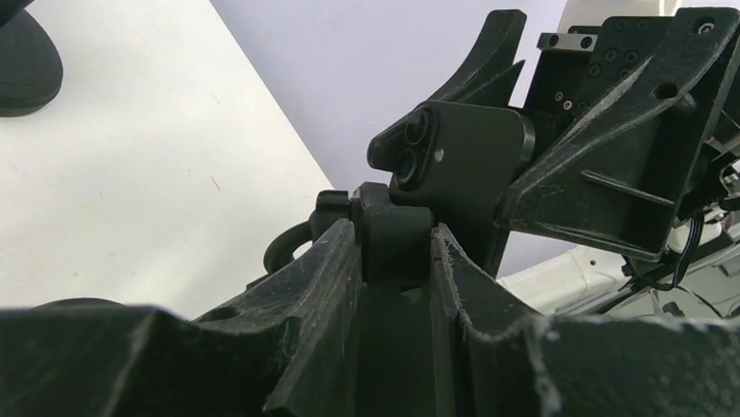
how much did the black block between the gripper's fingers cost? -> i can't tell its price from a photo.
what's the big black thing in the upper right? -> part of a robot arm with a gripper
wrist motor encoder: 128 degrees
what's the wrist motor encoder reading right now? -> the wrist motor encoder reads 128 degrees.
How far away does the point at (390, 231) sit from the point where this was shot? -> 141 mm
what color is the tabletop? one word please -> white
